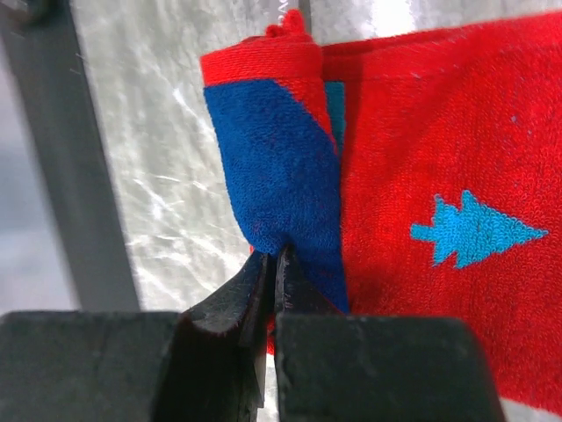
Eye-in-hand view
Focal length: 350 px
i need the depth for the point at column 515, row 122
Answer: Around 103 mm.
Camera distance of the point at column 508, row 16?
Answer: Close to 104 mm.
Estimate the camera's range to the point at column 220, row 31.
Answer: 168 mm.
Need to know if the point at column 393, row 274 is further from the camera than the point at column 4, row 223.
Answer: no
